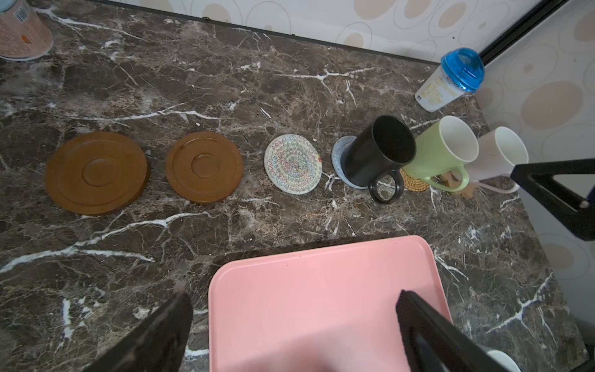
[request] With columns numbered from the left edge, is the column shift that would bring the brown wooden disc at pixel (204, 168) to the centre positive or negative?
a. negative
b. positive
[reply] b. positive
[request] Suppose the brown wooden disc at pixel (204, 168) and a cup placed at the exact middle of the image trade positions. Which way does the brown wooden disc at pixel (204, 168) travel, right or left?
a. left
b. right
[reply] b. right
